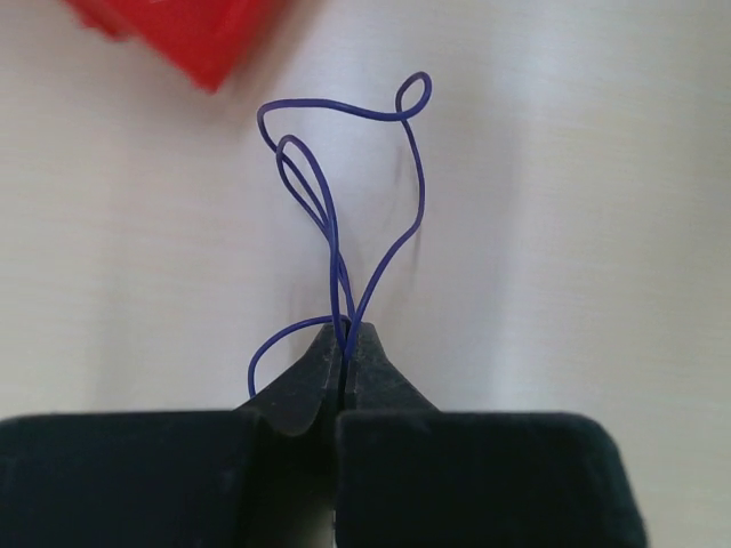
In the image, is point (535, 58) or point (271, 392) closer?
point (271, 392)

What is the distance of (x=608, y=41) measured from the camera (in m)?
0.176

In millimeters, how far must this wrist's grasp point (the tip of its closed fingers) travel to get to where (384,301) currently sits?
30

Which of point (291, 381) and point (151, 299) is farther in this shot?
point (151, 299)

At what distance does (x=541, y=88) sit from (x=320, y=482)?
0.561ft

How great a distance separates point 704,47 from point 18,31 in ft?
0.877

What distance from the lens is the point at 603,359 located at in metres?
0.179

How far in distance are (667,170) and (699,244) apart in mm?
33

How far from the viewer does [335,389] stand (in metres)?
0.089

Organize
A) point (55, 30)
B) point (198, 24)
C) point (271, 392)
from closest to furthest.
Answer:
point (271, 392) → point (198, 24) → point (55, 30)

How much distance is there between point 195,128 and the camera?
0.172 m

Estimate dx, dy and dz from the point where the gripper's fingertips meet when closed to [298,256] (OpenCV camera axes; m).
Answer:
(-0.021, -0.026, 0.025)

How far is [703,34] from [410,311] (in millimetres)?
160

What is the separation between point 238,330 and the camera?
0.574 feet

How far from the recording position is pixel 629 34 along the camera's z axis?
176 millimetres

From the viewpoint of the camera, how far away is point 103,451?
33 mm

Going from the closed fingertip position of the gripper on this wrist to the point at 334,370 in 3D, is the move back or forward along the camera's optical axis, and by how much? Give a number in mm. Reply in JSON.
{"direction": "back", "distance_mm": 50}

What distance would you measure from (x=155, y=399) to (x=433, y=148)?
14.7cm

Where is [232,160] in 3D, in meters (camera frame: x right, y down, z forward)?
(-0.053, -0.047, 0.173)

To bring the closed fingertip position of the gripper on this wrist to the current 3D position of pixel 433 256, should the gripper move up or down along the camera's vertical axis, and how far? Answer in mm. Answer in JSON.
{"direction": "up", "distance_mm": 26}

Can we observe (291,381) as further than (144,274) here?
No

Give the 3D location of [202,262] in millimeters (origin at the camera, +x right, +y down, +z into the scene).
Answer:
(-65, -7, 174)

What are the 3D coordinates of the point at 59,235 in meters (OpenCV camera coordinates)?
(-0.120, -0.017, 0.172)

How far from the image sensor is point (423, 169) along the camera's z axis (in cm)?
17.5

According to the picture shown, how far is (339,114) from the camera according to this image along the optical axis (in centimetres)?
17.4

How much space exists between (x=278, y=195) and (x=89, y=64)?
88 millimetres

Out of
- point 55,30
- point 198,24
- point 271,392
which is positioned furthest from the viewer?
point 55,30
